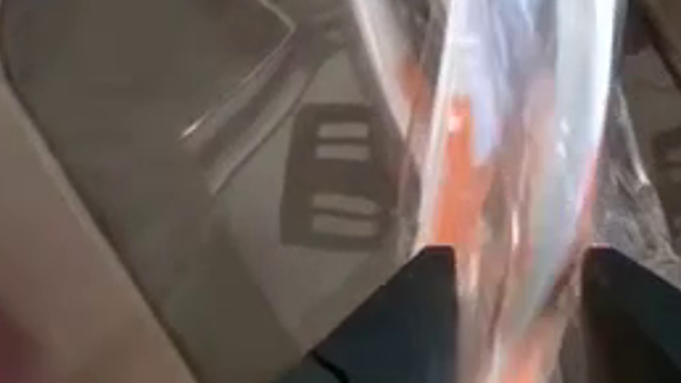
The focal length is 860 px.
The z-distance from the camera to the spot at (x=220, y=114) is 0.178 meters.
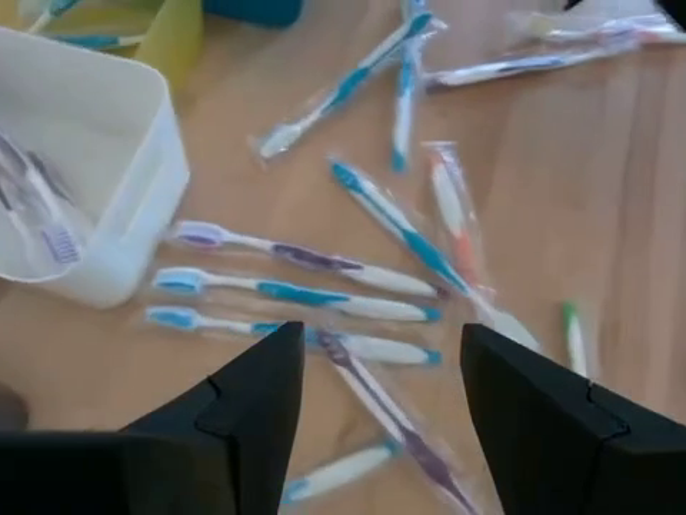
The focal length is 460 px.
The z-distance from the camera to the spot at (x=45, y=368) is 0.279 meters.
